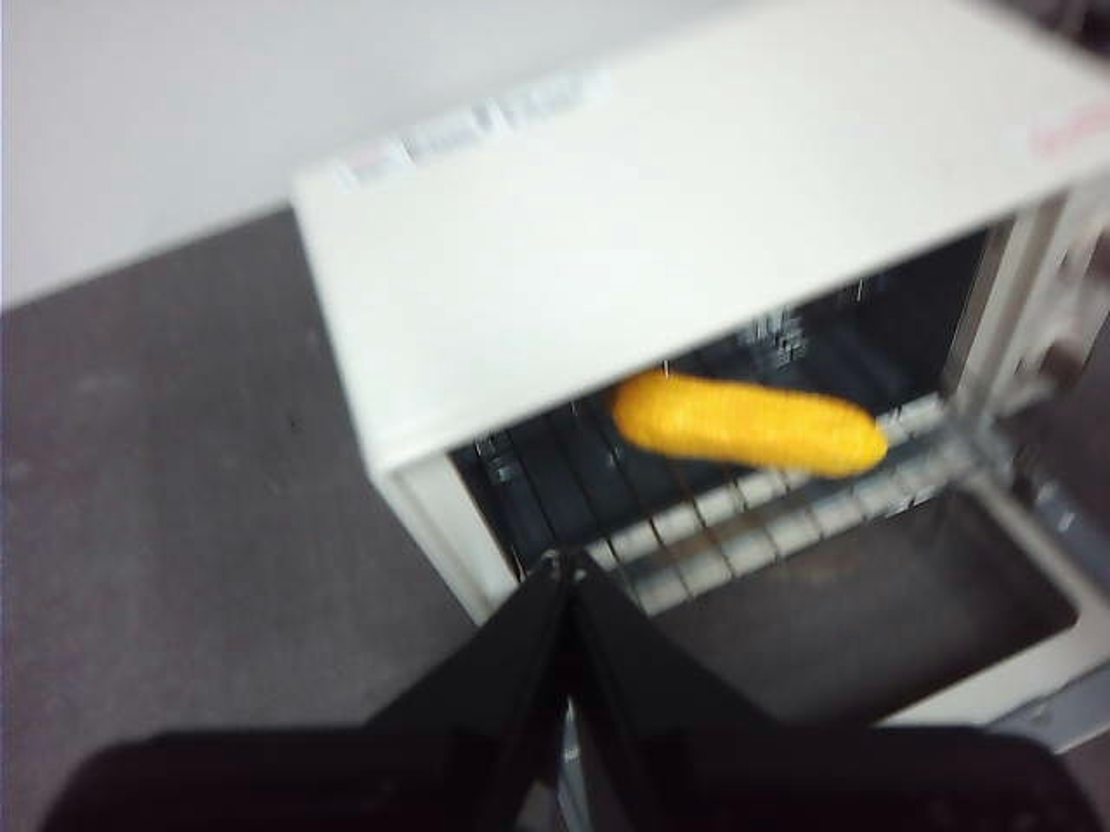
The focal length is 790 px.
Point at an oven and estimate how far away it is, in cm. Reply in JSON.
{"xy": [845, 198], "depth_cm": 32.2}
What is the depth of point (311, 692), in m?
0.455
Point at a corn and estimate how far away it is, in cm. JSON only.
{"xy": [677, 415], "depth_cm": 36.0}
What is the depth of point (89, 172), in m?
0.670
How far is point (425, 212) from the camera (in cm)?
37.0
